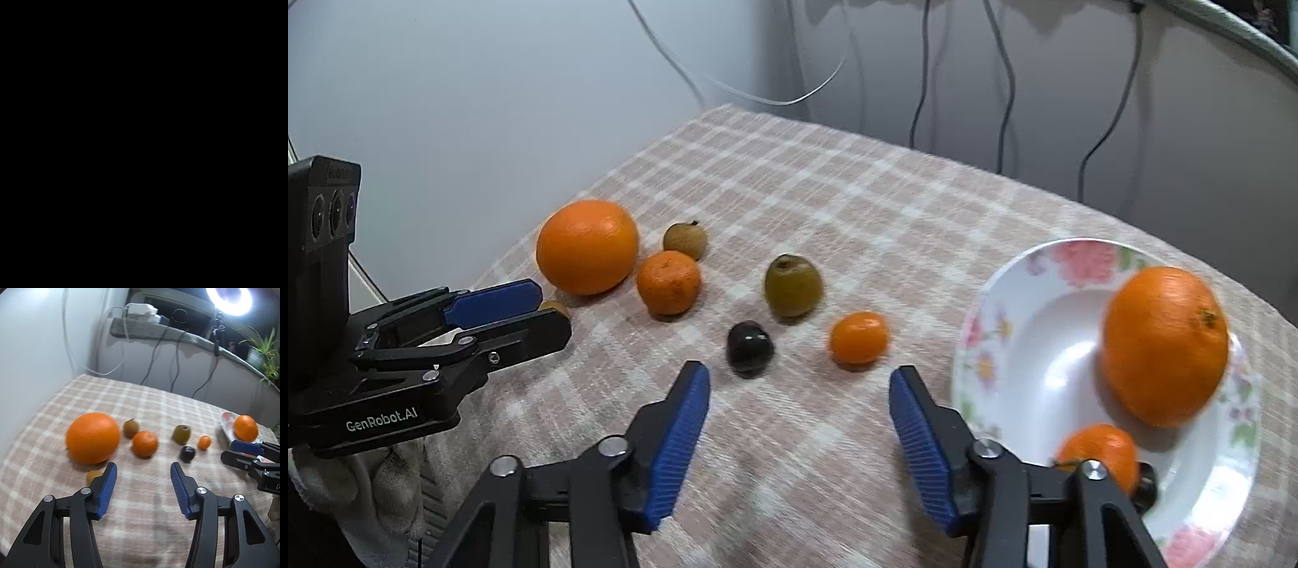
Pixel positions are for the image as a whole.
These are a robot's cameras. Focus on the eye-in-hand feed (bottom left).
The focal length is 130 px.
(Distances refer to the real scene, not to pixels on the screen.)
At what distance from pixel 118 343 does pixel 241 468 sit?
53.1 centimetres

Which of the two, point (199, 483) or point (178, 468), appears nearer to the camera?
point (178, 468)

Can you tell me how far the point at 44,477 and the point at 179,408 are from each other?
1.015 ft

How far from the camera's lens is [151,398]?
319mm

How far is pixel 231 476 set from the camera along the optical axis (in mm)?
186

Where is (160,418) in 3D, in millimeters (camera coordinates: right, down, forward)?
(41, -19, 268)

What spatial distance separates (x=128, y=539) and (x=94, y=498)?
8.1 cm

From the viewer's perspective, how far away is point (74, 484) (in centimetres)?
13.8

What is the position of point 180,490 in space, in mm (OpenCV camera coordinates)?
(29, 45, 85)

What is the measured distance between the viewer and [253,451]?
15.1 centimetres

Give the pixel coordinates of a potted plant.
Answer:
[263, 352]

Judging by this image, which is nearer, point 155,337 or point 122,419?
point 122,419

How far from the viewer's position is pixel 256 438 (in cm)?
26.1

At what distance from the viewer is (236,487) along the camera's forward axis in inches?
6.62

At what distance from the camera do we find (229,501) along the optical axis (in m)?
0.065

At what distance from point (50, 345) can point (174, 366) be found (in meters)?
0.443

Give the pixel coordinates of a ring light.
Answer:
(229,300)

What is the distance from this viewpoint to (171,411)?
0.295m

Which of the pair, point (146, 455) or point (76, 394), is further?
point (76, 394)
